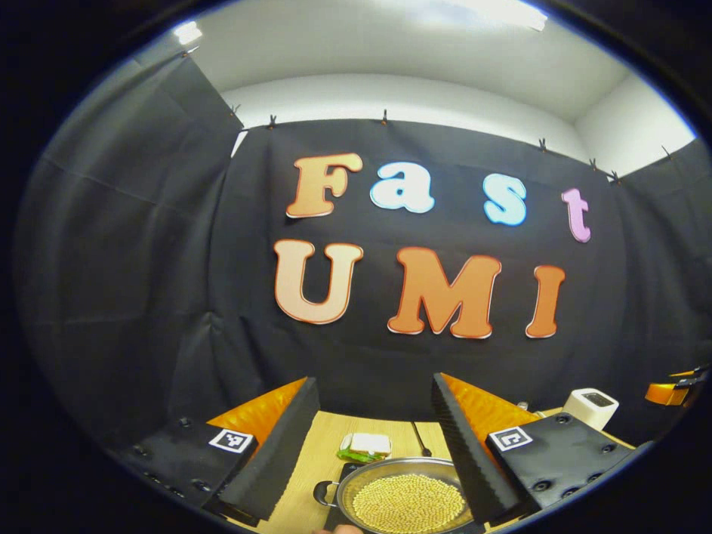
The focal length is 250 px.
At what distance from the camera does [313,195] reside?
2.727 feet

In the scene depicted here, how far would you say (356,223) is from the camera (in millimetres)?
784

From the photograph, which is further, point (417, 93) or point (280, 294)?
point (417, 93)

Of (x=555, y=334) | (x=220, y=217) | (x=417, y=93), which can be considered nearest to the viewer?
(x=555, y=334)

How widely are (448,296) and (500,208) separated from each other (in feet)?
1.360

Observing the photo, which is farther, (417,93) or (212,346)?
(417,93)

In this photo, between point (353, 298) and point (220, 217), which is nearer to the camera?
point (353, 298)

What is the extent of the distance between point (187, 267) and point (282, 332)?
43.0cm

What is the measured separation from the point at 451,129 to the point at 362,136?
1.344 ft

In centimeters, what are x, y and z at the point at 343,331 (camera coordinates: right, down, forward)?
(-4.0, 22.9, 73.8)

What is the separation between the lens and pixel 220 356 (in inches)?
30.08

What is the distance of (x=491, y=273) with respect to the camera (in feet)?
2.281

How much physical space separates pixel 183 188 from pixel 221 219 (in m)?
0.222

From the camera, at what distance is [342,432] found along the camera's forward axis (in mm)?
592

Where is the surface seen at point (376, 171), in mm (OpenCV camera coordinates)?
(69, -400, 833)

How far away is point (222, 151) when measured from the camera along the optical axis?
0.844 meters

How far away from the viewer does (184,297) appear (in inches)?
26.87

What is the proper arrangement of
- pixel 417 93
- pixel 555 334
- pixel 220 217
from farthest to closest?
pixel 417 93
pixel 220 217
pixel 555 334

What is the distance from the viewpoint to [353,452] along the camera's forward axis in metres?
0.450

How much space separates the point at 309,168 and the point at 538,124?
5.644 feet

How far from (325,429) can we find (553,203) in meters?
1.263

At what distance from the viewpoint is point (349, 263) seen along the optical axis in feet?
2.459

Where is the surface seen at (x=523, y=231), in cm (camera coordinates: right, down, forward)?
(58.8, -14.8, 70.9)
